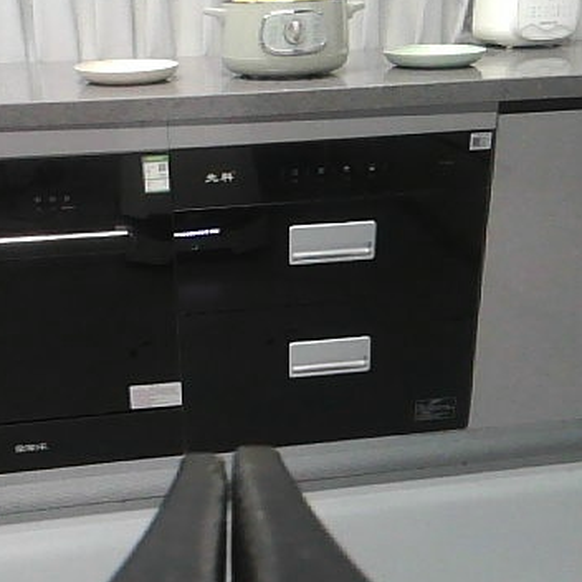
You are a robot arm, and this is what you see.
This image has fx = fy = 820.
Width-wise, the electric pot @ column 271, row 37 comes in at 13 centimetres.
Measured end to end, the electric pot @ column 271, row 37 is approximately 23 centimetres.
